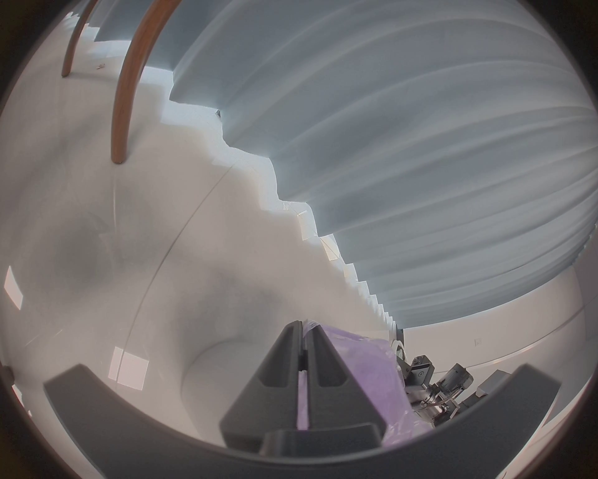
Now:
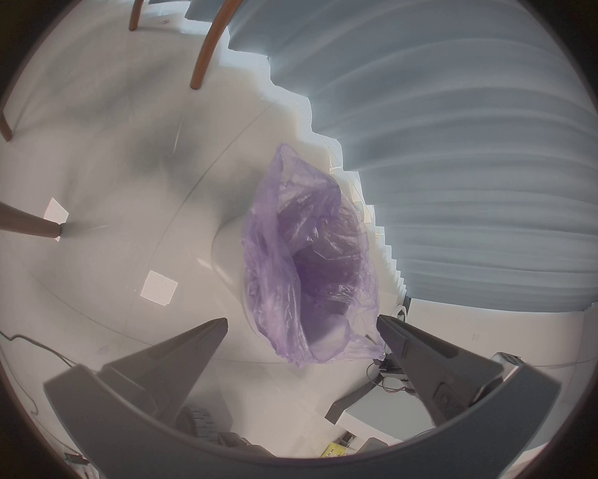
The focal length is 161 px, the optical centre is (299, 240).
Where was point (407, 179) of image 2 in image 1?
[387, 231]
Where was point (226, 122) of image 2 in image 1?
[165, 208]
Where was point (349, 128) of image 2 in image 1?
[319, 189]
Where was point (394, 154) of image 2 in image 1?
[374, 211]
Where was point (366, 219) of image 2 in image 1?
[346, 277]
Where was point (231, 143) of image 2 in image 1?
[174, 240]
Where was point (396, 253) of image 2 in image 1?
[382, 298]
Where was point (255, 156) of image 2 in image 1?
[212, 252]
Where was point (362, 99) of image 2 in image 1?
[337, 156]
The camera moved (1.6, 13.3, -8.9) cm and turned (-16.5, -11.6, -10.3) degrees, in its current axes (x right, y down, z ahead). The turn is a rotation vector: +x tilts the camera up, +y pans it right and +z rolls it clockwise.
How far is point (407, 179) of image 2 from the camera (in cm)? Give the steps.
Same point in image 1: (387, 231)
Lens distortion: too large to triangulate
Depth by eye ≈ 54.3 cm
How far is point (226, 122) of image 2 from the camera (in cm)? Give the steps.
Same point in image 1: (165, 208)
Lens distortion: too large to triangulate
Depth by eye ≈ 32.2 cm
